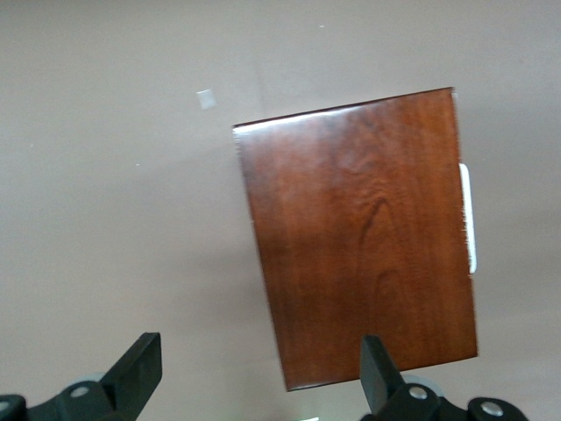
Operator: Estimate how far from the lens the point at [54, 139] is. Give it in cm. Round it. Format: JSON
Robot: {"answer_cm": 58}
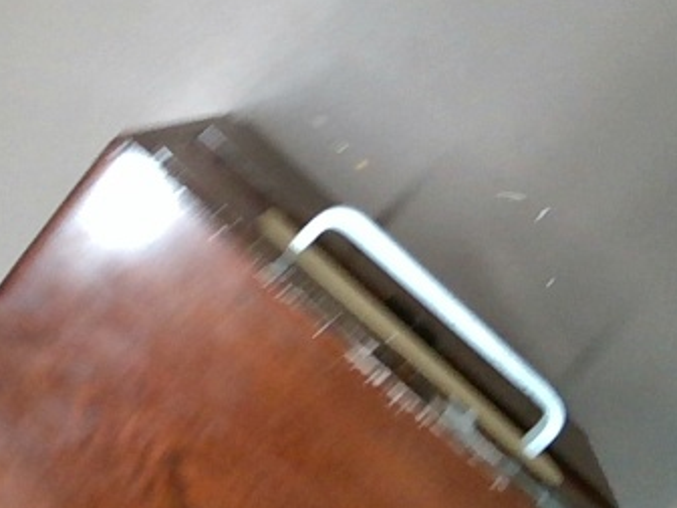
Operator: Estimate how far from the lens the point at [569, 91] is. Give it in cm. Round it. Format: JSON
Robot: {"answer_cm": 51}
